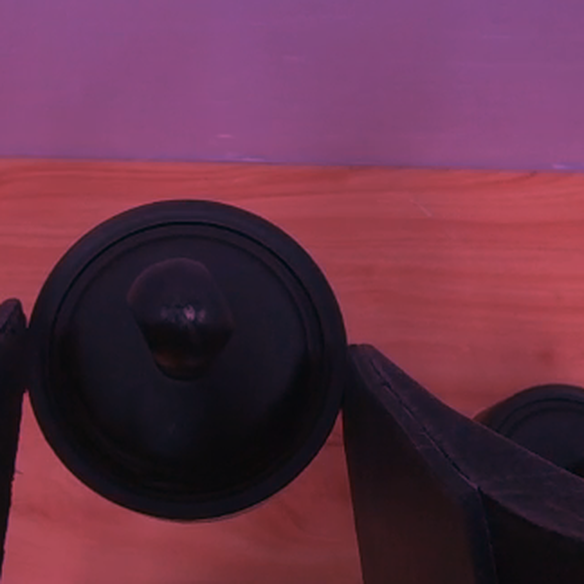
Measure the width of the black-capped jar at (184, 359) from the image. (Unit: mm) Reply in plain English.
54 mm, roughly.
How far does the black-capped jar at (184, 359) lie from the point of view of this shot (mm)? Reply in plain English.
Estimated at 119 mm.
